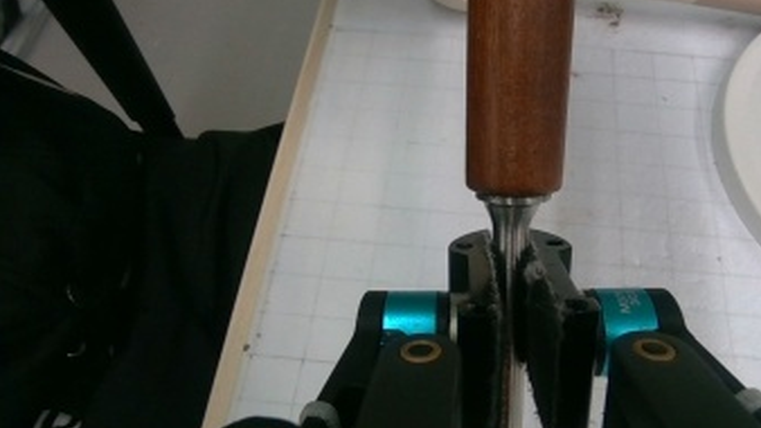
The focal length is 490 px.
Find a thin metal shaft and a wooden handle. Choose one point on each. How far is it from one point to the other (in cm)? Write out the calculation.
Thin metal shaft: at (509, 210), depth ≈ 9.3 cm
Wooden handle: at (518, 12), depth ≈ 7.9 cm
Gap in the image plane ≈ 3.1 cm
Depth gap = 9.3 - 7.9 = 1.4 cm
Straight-line distance = √(gap in the image plane² + depth gap²) = √(3.1² + 1.4²) = 3.4 cm
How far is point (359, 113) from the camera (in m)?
0.268
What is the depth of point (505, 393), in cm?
9.3
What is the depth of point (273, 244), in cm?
23.8
